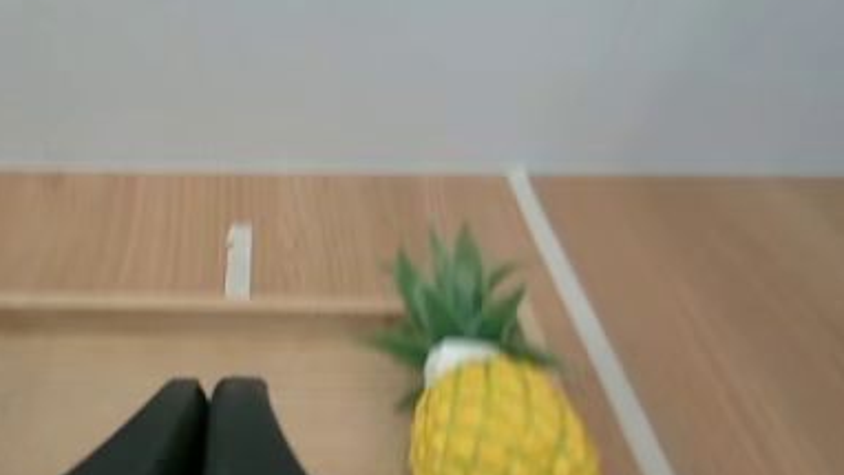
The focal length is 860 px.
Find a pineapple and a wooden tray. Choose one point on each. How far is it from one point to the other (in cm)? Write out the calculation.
Pineapple: at (504, 462), depth ≈ 25.0 cm
Wooden tray: at (7, 385), depth ≈ 34.3 cm
Offset across the image ≈ 17.9 cm
Depth offset = 34.3 - 25.0 = 9.3 cm
Straight-line distance = sqrt(offset across the image^2 + depth offset^2) = sqrt(17.9^2 + 9.3^2) = 20.2 cm
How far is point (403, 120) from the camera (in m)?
0.50
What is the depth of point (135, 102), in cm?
48.8
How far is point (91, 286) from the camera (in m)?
0.41
